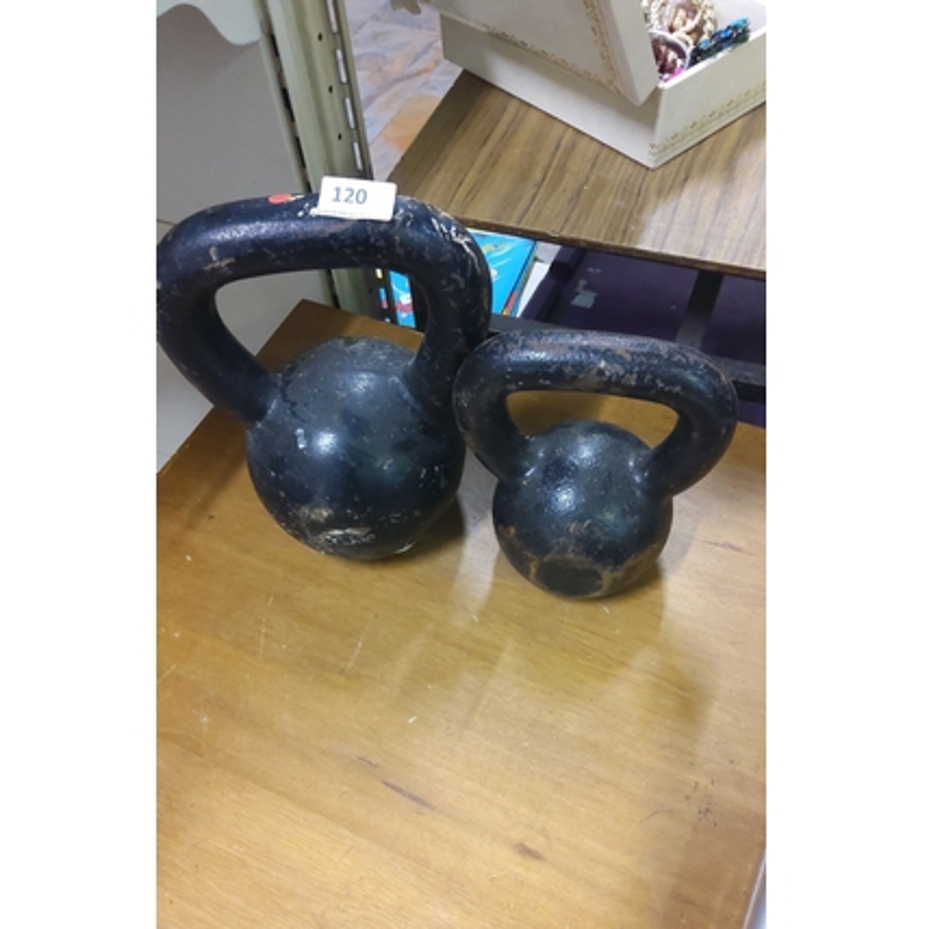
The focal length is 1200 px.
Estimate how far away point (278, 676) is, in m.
0.85
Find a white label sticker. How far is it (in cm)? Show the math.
Pixel: (357, 198)
Edges: (320, 198), (393, 200)
Apparent size = sqrt((393 - 320)^2 + (200 - 198)^2) = 73 px
Real size ≈ 4.2 cm
Distance = focal length * real size / apparent size = 1200 * 4.2 / 73 = 69.0 cm
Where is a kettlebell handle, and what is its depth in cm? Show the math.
Pixel: (313, 248)
Edges: (157, 296), (487, 278)
Apparent size = sqrt((487 - 157)^2 + (296 - 278)^2) = 330 px
Real size ≈ 19.1 cm
Distance = focal length * real size / apparent size = 1200 * 19.1 / 330 = 69.5 cm
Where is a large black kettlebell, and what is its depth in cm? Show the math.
Pixel: (339, 391)
Edges: (248, 200), (413, 539)
Apparent size = sqrt((413 - 248)^2 + (539 - 200)^2) = 377 px
Real size ≈ 24.3 cm
Distance = focal length * real size / apparent size = 1200 * 24.3 / 377 = 77.3 cm
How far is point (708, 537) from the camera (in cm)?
89.5
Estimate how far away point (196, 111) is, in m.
0.93
